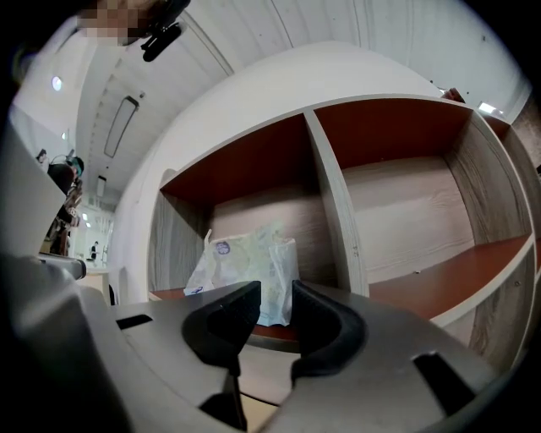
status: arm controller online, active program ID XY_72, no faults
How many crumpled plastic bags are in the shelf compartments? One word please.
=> One
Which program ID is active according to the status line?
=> The active program ID is XY_72.
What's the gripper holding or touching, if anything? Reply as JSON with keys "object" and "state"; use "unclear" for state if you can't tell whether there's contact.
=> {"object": "pale plastic bag", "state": "unclear"}
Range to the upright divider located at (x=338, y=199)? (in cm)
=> The upright divider located at (x=338, y=199) sits about 8.4 cm away.
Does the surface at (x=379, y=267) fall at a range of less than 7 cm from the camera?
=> No
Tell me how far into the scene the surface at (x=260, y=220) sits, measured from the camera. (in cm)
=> Approximately 25.6 cm.
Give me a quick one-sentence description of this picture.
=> A wide-angle wrist view shows a black two-fingered gripper in front of a shelf unit with reddish-brown and wood-grain compartments, one of which has a crumpled pale plastic bag in it, inside a bright white room.
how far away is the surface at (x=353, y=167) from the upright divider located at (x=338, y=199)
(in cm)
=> About 18.1 cm apart.
